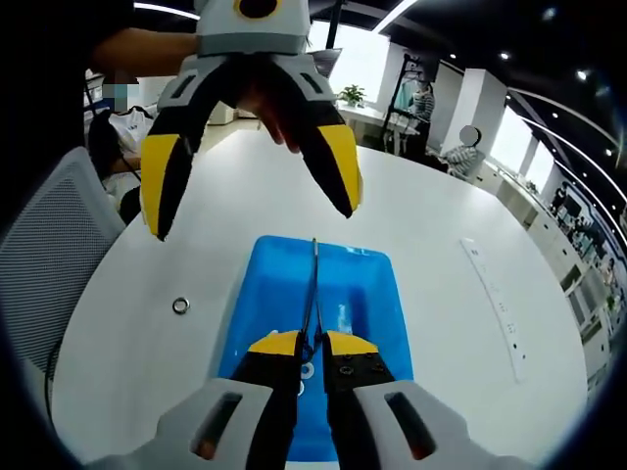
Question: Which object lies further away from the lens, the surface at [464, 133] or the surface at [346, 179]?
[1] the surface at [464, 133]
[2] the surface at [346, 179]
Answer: [1]

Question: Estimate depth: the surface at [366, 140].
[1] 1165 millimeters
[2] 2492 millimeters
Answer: [2]

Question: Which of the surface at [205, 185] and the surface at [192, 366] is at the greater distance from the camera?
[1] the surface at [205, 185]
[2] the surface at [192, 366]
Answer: [1]

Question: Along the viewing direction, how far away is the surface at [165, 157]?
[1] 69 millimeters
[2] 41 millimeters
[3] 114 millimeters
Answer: [1]

